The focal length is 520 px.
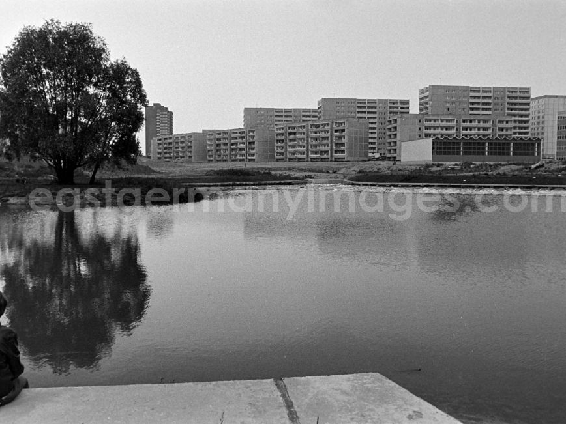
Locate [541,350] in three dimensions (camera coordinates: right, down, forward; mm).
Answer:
(3320, 1776, 6740)

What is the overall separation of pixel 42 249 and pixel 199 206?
56.1 feet

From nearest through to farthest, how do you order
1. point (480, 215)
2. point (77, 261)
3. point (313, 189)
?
1. point (77, 261)
2. point (480, 215)
3. point (313, 189)

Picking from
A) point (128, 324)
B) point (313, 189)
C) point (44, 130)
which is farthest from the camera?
point (313, 189)

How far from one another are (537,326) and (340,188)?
160 feet

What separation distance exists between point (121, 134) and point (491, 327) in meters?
36.4

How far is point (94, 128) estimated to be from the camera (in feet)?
123

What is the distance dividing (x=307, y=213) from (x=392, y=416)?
22775mm

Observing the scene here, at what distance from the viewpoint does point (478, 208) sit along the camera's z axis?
30534 millimetres

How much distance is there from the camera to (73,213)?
2731 cm

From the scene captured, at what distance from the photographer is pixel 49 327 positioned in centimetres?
760

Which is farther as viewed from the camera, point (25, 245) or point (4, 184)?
point (4, 184)

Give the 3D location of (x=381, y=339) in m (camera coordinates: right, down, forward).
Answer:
(1.35, 1.74, 7.12)

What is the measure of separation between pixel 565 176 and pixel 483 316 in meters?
52.8

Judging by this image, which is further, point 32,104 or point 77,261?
point 32,104

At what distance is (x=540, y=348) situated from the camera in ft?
22.2

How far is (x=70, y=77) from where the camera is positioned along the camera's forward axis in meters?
37.4

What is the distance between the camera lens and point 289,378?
204 inches

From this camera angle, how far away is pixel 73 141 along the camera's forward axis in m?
36.7

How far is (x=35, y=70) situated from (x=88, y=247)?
26712mm

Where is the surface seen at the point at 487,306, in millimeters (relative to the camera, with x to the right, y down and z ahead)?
(3415, 1581, 8754)

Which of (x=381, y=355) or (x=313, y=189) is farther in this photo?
(x=313, y=189)

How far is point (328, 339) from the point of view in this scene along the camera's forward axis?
23.4ft
